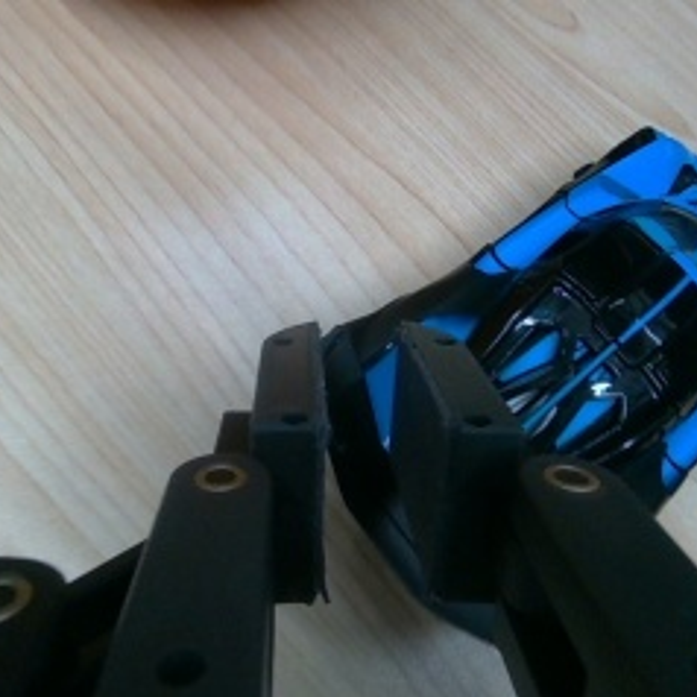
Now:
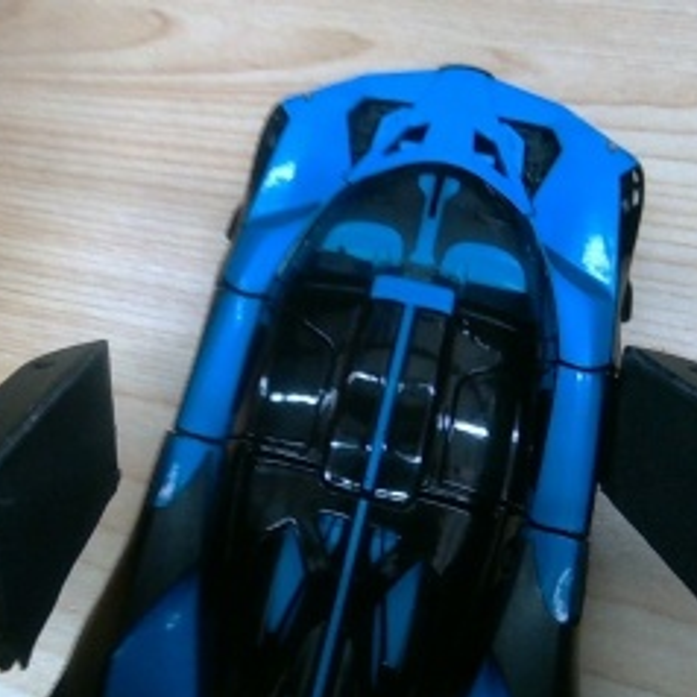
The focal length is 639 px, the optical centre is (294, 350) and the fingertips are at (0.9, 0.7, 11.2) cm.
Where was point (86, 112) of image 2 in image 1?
[497, 39]
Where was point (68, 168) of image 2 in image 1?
[469, 63]
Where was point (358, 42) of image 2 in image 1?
[685, 128]
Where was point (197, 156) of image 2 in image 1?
[550, 116]
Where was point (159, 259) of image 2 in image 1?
[495, 155]
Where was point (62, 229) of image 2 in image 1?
[444, 92]
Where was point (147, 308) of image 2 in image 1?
[473, 177]
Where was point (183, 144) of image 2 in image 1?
[545, 103]
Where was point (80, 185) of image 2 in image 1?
[469, 77]
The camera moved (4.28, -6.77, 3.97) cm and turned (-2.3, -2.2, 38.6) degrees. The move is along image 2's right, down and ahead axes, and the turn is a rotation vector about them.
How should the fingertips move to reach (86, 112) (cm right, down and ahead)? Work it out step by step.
Same point in image 1: (497, 39)
Lens distortion: small
With the camera's turn undone = (497, 39) rotated by (2.3, 2.2, -38.6) degrees = (272, -63)
Disparity in x = 272 − 86 = 186 px
Pixels from centre = 272 − 294 = -22 px
Depth = (focal length × move right − pixels from centre × move ahead) ÷ disparity = (639 × 4.28 − (-22) × 3.97) ÷ 186 = (2734.92 − (-87.34)) ÷ 186 = 2822.26 ÷ 186 = 15.2 cm
Right of the camera = (x − centre x) × depth ÷ focal length = (86 − 294) × 15.2 ÷ 639 = -4.9 cm
Down from the camera = (y − centre y) × depth ÷ focal length = (112 − 350) × 15.2 ÷ 639 = -5.7 cm
From the fingertips = (right, down, depth) − fingertips = (-4.9, -5.7, 15.2) − (0.9, 0.7, 11.2) = (-5.8, -6.4, 4.0) cm
Would closing now pinch that exact spot? no
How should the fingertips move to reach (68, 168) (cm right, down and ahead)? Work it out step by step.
Same point in image 1: (469, 63)
Lens distortion: small
With the camera's turn undone = (469, 63) rotated by (2.3, 2.2, -38.6) degrees = (265, -24)
Disparity in x = 265 − 68 = 197 px
Pixels from centre = 265 − 294 = -29 px
Depth = (focal length × move right − pixels from centre × move ahead) ÷ disparity = (639 × 4.28 − (-29) × 3.97) ÷ 197 = (2734.92 − (-115.13)) ÷ 197 = 2850.05 ÷ 197 = 14.5 cm
Right of the camera = (x − centre x) × depth ÷ focal length = (68 − 294) × 14.5 ÷ 639 = -5.1 cm
Down from the camera = (y − centre y) × depth ÷ focal length = (168 − 350) × 14.5 ÷ 639 = -4.1 cm
From the fingertips = (right, down, depth) − fingertips = (-5.1, -4.1, 14.5) − (0.9, 0.7, 11.2) = (-6.0, -4.8, 3.3) cm
Would closing now pinch that exact spot? no
